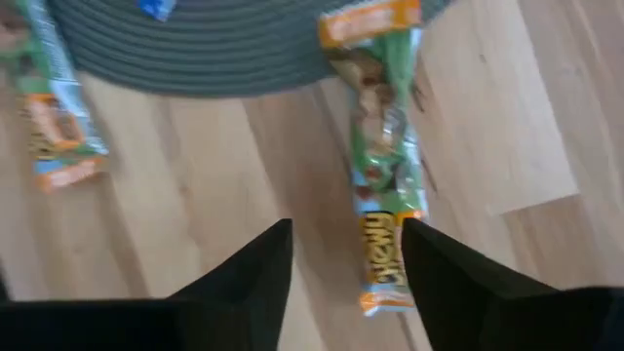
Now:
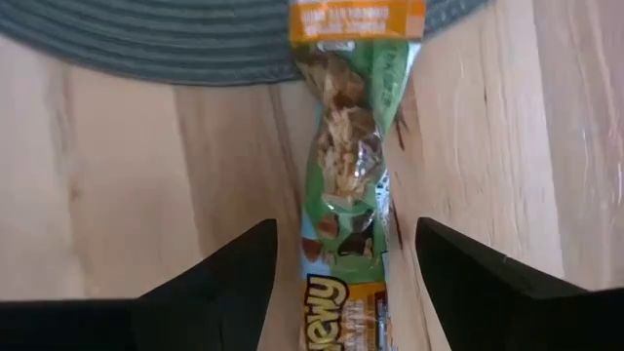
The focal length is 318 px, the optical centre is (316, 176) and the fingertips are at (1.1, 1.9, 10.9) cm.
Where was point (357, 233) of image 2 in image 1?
[396, 176]
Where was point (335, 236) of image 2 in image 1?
[380, 179]
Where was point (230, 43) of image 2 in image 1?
[279, 58]
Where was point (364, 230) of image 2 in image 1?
[401, 174]
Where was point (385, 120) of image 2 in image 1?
[402, 88]
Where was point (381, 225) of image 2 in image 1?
[413, 169]
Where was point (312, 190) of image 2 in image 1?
[357, 147]
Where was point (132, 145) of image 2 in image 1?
[218, 147]
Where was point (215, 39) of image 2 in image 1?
[268, 57]
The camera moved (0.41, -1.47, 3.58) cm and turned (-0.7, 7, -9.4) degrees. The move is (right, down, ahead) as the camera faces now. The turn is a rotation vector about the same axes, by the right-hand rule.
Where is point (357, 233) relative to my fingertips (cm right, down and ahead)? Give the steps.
Match in image 1: (396, 176)
Lens distortion: small
With the camera's turn undone = (396, 176) rotated by (0.7, -7, 9.4) degrees = (355, 182)
Shift in y = 182 - 233 = -51 px
Pixels from centre = 182 - 176 = 6 px
Depth = (focal length * move down - pixels from centre * move ahead) / shift = (318 * (-1.47) - 6 * 3.58) / (-51) = (-467.46 - 21.48) / (-51) = -488.94 / (-51) = 9.6 cm
Right of the camera = (x - centre x) * depth / focal length = (357 - 316) * 9.6 / 318 = 1.2 cm
Down from the camera = (y - centre y) * depth / focal length = (233 - 176) * 9.6 / 318 = 1.7 cm
Offset = (right, down, depth) - fingertips = (1.2, 1.7, 9.6) - (1.1, 1.9, 10.9) = (0.1, -0.2, -1.3) cm
Between the fingers? yes
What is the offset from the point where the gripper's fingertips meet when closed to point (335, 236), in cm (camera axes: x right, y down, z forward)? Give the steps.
Match in image 1: (380, 179)
Lens distortion: small
With the camera's turn undone = (380, 179) rotated by (0.7, -7, 9.4) degrees = (340, 182)
Shift in y = 182 - 236 = -54 px
Pixels from centre = 182 - 176 = 6 px
Depth = (focal length * move down - pixels from centre * move ahead) / shift = (318 * (-1.47) - 6 * 3.58) / (-54) = (-467.46 - 21.48) / (-54) = -488.94 / (-54) = 9.1 cm
Right of the camera = (x - centre x) * depth / focal length = (335 - 316) * 9.1 / 318 = 0.5 cm
Down from the camera = (y - centre y) * depth / focal length = (236 - 176) * 9.1 / 318 = 1.7 cm
Offset = (right, down, depth) - fingertips = (0.5, 1.7, 9.1) - (1.1, 1.9, 10.9) = (-0.6, -0.2, -1.8) cm
Between the fingers? yes
